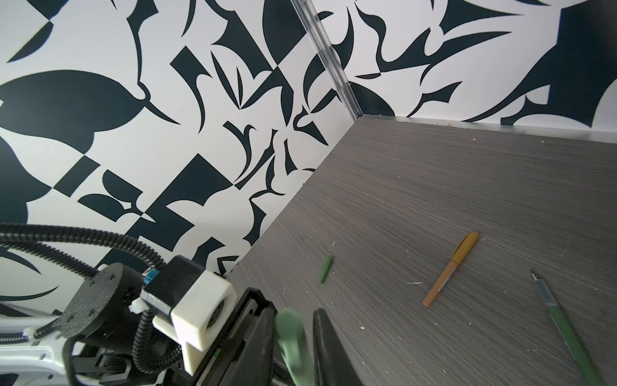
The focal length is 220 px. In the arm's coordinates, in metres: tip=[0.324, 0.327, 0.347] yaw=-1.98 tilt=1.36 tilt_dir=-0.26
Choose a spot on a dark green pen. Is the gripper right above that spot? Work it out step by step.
Dark green pen: at (545, 290)
Going straight down, the gripper lands: below the picture
Gap right in the picture: about 0.169 m
Gap up in the picture: about 0.091 m
Picture right, in the arm's axes = (cos(yaw), sin(yaw)) = (cos(-1.98), sin(-1.98)) = (-0.398, -0.917)
Picture up, in the arm's axes = (-sin(yaw), cos(yaw)) = (0.917, -0.398)
Move = gap right * picture right + gap up * picture up = 0.169 * (-0.398, -0.917) + 0.091 * (0.917, -0.398) = (0.016, -0.191) m
New position = tip + move = (0.324, 0.327) + (0.016, -0.191) = (0.340, 0.136) m
Distance to move = sqrt(0.016^2 + (-0.191)^2) = 0.192 m
Lined up (within 0.02 m)? 0.192 >= 0.02, so no
